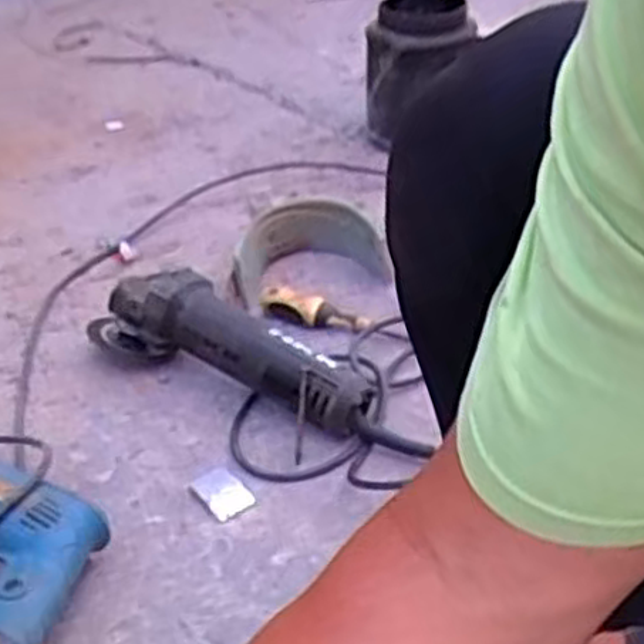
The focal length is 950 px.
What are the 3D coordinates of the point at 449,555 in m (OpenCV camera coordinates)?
(0.044, 0.080, 0.323)

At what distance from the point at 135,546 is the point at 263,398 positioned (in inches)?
6.99

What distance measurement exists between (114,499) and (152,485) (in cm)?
3.4

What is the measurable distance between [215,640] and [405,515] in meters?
0.363

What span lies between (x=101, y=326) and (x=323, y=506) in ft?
1.026

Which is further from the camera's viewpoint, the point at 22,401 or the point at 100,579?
the point at 22,401

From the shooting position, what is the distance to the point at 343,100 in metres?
1.477

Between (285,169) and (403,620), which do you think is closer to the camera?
(403,620)

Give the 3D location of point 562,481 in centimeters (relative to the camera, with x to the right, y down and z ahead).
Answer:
(7.0, 4.7, 28.0)

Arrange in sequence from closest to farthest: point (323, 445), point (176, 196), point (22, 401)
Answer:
point (323, 445) < point (22, 401) < point (176, 196)

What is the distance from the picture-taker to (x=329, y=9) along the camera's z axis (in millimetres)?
1861

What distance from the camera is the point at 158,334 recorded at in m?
0.864

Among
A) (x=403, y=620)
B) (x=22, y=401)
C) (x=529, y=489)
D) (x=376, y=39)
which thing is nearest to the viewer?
(x=529, y=489)

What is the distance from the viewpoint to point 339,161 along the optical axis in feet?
4.182

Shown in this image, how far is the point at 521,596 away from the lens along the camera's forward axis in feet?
1.022

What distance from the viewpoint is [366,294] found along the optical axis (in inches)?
39.49

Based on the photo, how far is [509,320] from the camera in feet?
0.948

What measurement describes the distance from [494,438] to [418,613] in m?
0.077

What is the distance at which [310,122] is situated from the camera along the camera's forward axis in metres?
1.392

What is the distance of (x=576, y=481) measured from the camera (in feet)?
0.916

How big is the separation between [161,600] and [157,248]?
1.737ft

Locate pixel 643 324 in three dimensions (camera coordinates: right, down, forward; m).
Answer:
(0.083, 0.001, 0.251)

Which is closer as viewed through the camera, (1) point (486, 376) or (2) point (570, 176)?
(2) point (570, 176)
